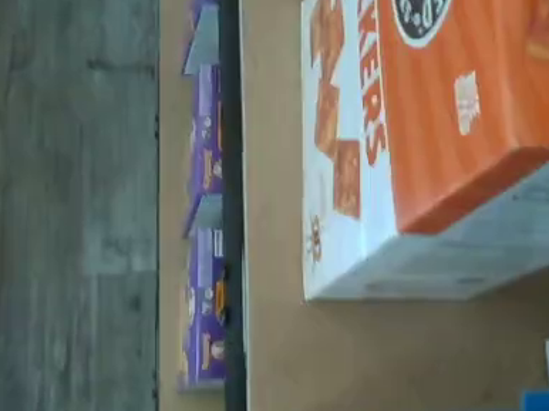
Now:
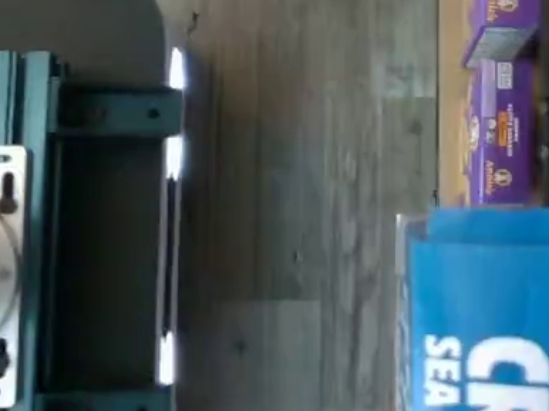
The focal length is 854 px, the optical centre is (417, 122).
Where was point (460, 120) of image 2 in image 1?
[179, 292]
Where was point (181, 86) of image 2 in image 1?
out of view
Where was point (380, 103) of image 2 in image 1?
[95, 280]
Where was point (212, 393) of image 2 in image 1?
out of view
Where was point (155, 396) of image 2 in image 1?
out of view
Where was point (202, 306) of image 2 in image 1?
out of view
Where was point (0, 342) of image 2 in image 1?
out of view
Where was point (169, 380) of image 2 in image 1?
out of view
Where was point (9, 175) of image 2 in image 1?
out of view
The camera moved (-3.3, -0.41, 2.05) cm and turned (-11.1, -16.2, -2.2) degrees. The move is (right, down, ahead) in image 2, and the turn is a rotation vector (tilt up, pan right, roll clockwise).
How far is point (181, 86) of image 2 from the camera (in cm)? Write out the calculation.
Match in image 1: out of view, so can't triangulate
Depth by eye ≈ 76.5 cm
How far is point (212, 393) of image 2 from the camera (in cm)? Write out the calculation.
Match in image 1: out of view, so can't triangulate
Depth by eye ≈ 100.6 cm
